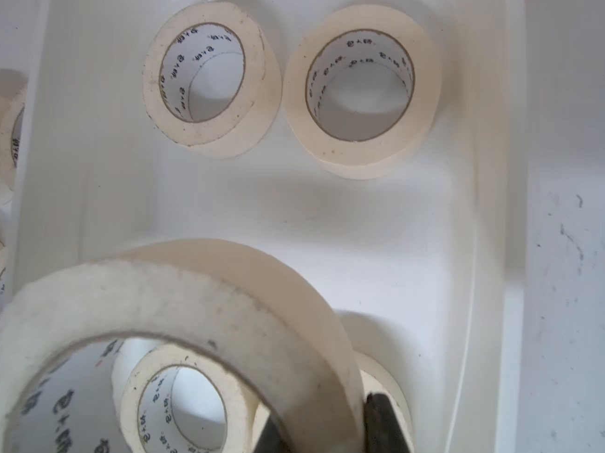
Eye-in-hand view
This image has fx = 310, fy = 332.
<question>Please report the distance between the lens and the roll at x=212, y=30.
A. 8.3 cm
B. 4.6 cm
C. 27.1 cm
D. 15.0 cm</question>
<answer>C</answer>
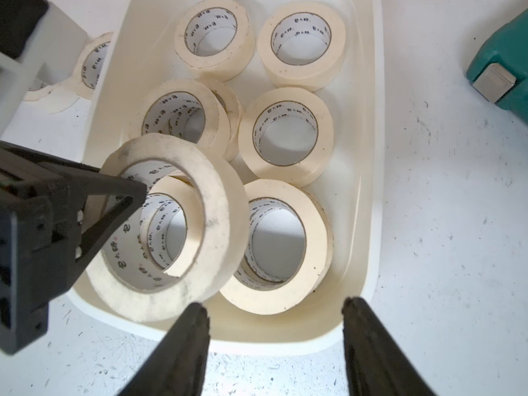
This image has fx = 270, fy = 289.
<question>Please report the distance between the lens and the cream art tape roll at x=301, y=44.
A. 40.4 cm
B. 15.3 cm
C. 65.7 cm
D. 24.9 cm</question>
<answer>A</answer>
